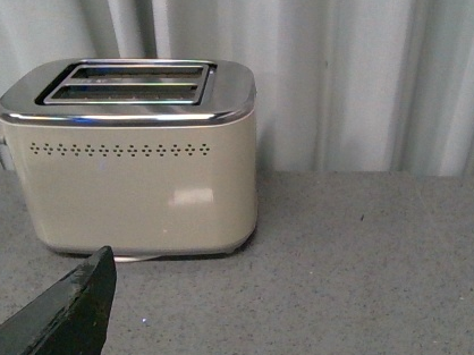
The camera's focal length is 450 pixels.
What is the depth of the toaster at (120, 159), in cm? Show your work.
Real size ~ 23.5 cm
Edges: (13, 159), (255, 159)
Size in pixels = 255 - 13 = 242 px
Distance from the camera = focal length * real size / size in pixels = 450 * 23.5 / 242 = 43.7 cm
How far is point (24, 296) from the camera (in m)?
0.455
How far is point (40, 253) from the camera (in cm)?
51.1
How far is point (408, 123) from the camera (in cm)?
64.7
